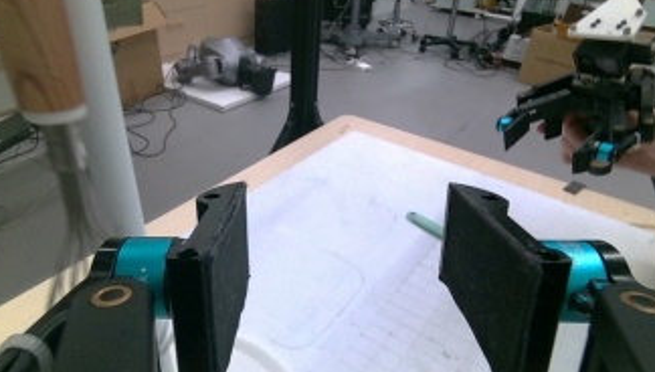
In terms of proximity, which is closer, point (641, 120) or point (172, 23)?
point (641, 120)

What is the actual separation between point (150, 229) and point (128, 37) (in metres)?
2.062

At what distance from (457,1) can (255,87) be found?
9.106 feet

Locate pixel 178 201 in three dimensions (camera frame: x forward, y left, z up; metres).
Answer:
(1.701, 0.587, -0.060)

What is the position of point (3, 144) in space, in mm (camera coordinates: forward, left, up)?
(1930, 1493, 192)

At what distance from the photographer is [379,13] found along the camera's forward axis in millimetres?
4130

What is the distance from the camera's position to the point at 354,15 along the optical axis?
3.619 metres

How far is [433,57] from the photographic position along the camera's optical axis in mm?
3570

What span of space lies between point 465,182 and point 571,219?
0.156 metres

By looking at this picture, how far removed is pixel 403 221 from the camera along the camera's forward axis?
615mm

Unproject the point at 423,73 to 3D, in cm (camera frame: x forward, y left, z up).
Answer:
(322.9, -68.8, 81.0)

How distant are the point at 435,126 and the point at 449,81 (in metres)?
0.796

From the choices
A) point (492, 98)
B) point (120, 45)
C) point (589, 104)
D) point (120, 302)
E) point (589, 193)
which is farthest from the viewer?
point (492, 98)

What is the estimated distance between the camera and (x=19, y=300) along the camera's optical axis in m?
0.460

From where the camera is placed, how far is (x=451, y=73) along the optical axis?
128.57 inches

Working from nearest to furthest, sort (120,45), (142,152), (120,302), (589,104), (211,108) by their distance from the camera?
(120,302) → (589,104) → (142,152) → (120,45) → (211,108)

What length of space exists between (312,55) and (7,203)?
1287 mm

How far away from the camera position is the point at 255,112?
8.124 feet

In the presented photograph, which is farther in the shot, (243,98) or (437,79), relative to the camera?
(437,79)

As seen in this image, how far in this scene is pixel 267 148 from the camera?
2.126m

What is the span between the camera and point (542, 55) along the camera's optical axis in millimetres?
2998

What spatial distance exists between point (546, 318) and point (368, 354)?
38.0 cm
